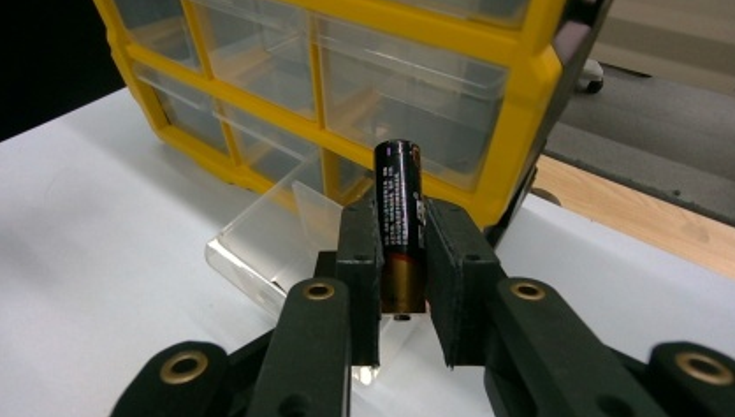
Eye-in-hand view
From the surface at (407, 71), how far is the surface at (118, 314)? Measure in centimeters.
29.3 cm
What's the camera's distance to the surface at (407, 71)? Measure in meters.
0.188 m
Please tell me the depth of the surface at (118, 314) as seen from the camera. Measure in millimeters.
306 mm
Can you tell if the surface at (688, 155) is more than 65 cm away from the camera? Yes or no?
yes
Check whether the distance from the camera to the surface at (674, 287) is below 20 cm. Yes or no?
no
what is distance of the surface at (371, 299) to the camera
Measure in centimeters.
7.6 cm
